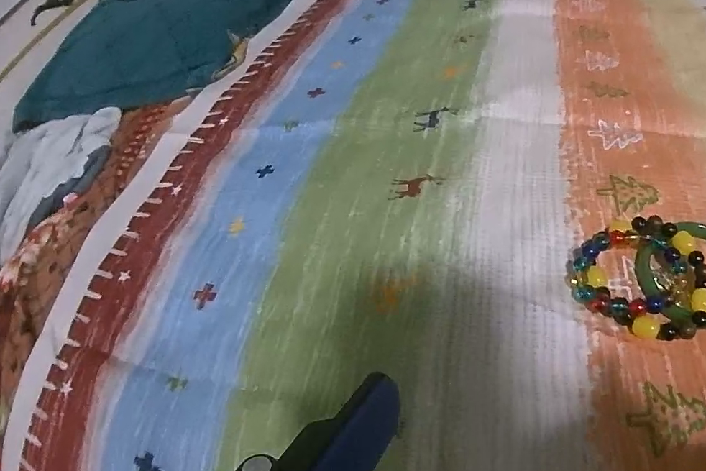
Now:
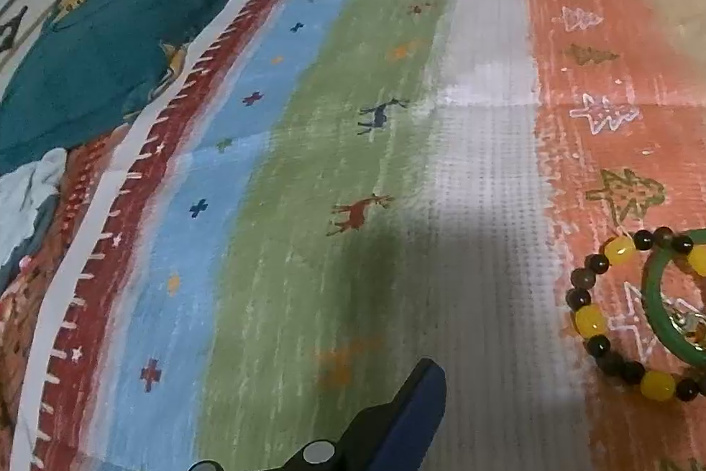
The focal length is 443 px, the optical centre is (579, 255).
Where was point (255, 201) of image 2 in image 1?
[322, 170]
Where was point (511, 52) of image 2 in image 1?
[542, 81]
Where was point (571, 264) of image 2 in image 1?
[582, 238]
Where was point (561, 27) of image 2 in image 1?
[584, 67]
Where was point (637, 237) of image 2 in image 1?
[634, 222]
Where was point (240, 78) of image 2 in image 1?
[303, 74]
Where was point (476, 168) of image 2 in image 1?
[511, 165]
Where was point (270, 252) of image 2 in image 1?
[335, 208]
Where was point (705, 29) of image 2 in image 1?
[704, 77]
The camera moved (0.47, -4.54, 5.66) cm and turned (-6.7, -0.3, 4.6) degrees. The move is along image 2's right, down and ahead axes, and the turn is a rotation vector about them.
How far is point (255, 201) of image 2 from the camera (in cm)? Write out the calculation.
In image 1: (322, 170)
Lens distortion: too large to triangulate
Depth ≈ 21.2 cm
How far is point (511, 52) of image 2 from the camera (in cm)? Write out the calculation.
In image 1: (542, 81)
Lens distortion: too large to triangulate
Depth ≈ 29.7 cm
